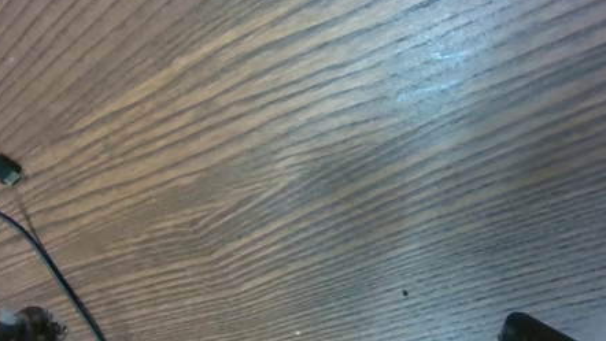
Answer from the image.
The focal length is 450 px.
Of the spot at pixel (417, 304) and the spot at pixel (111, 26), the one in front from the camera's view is the spot at pixel (417, 304).
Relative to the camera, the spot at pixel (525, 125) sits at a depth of 16.2 centimetres.
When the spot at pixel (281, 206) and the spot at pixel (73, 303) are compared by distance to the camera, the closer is the spot at pixel (281, 206).
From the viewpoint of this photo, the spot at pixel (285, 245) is 20.7 centimetres away.
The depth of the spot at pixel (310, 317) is 20.9 centimetres.
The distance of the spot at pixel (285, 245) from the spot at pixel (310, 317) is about 3.6 centimetres.
